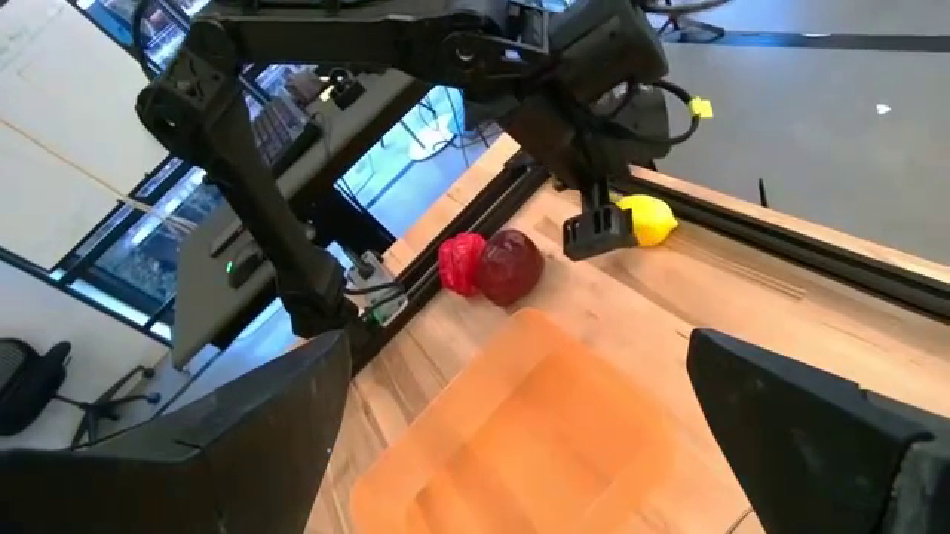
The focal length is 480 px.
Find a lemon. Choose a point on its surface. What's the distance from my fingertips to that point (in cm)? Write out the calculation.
Where the fingertips would meet: pixel (531, 351), depth ≈ 10.9 cm
Lemon: pixel (646, 221), depth ≈ 49.7 cm
Forward = object depth − fingertip depth = 49.7 − 10.9 = 38.8 cm
Right of the fingertips ≈ 15.6 cm
Down from the fingertips ≈ -6.7 cm
Distance = √(forward² + right² + down²) = √(38.8² + 15.6² + (-6.7)²) = 42.4 cm
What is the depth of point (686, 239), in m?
0.50
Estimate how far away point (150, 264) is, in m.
3.04
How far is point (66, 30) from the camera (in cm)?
234.3
